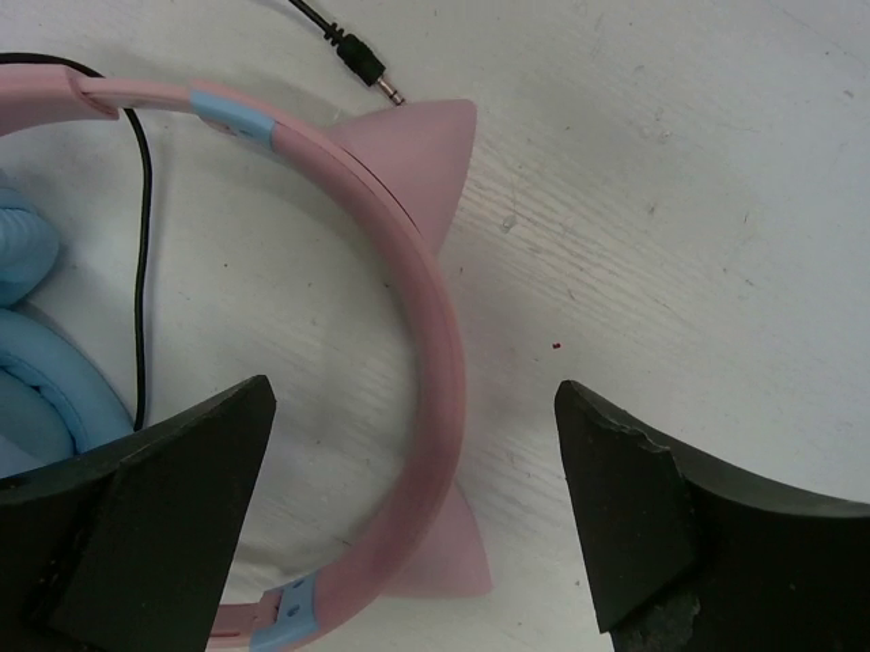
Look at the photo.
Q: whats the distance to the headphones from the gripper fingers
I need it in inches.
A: 3.0in
